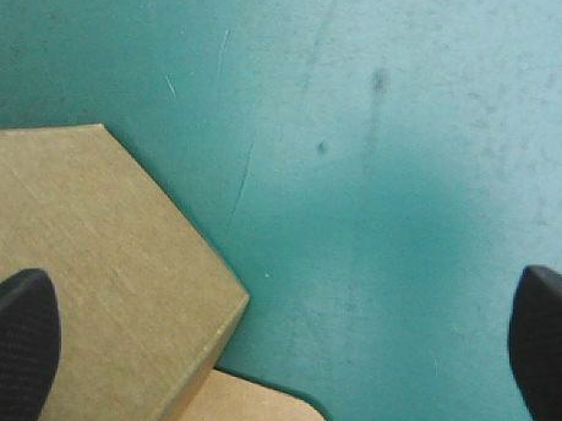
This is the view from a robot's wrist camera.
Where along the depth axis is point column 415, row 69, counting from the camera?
approx. 10.0in
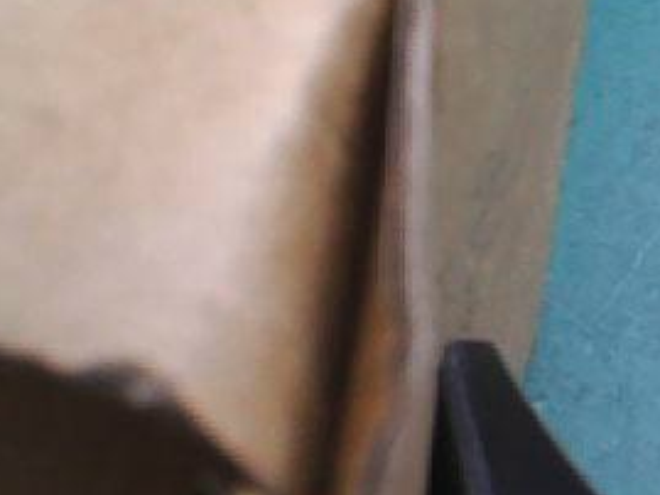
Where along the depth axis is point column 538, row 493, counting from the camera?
approx. 3.6in
